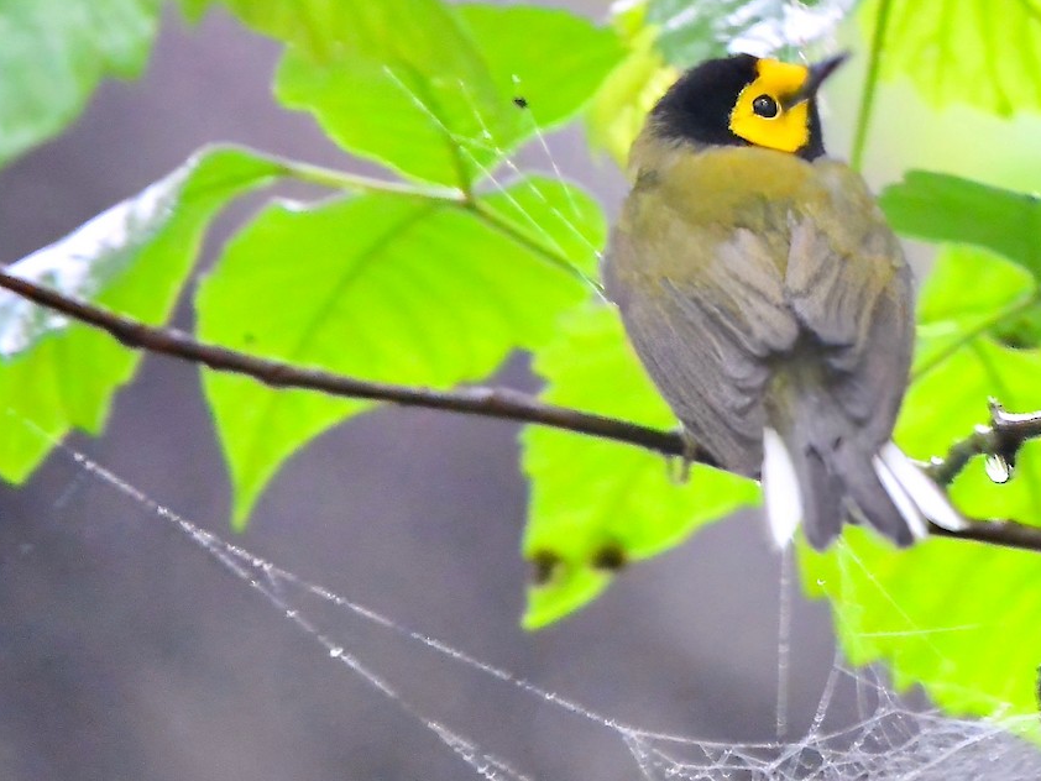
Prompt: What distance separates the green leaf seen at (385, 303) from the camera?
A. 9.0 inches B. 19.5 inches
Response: B

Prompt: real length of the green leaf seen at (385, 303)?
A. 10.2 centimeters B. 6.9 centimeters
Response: A

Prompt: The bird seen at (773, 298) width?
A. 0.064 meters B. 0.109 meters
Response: A

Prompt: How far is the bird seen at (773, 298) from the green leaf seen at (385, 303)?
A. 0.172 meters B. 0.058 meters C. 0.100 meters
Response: C

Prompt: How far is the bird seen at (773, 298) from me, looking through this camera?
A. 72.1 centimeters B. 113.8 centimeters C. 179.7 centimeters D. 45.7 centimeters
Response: D

